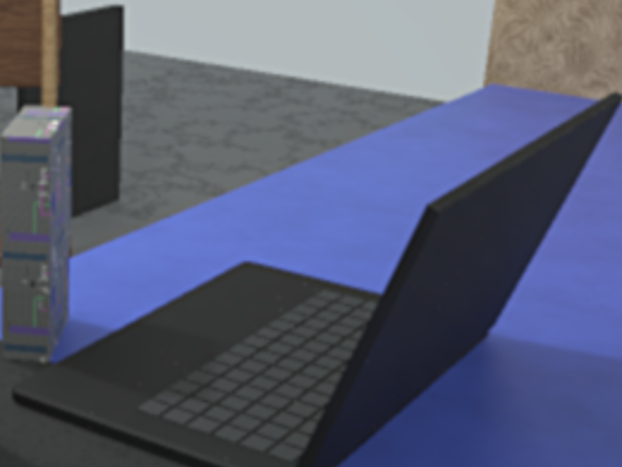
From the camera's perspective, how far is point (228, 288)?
101.9 cm

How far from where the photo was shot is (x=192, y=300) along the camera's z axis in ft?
3.244

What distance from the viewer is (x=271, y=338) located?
92.9 cm

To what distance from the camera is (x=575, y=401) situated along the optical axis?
35.69 inches

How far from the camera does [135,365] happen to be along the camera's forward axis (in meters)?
0.868

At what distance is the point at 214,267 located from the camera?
3.603ft

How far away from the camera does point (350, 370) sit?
0.694 metres
